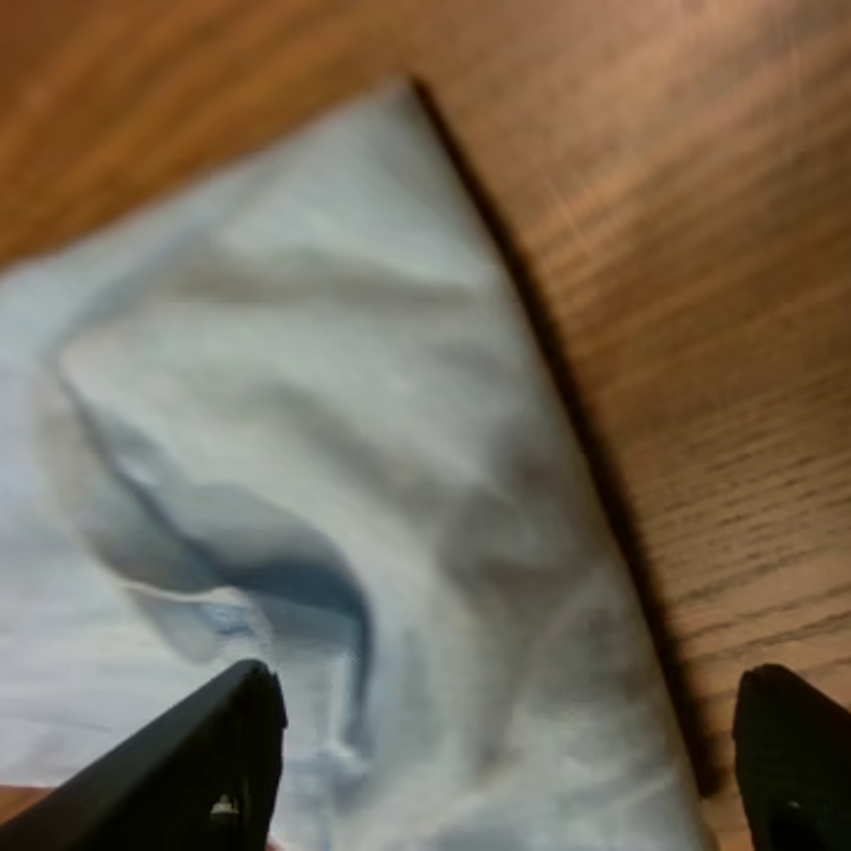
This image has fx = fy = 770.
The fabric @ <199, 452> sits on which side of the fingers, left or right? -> left
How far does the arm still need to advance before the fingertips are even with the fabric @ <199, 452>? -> about 0.085 m
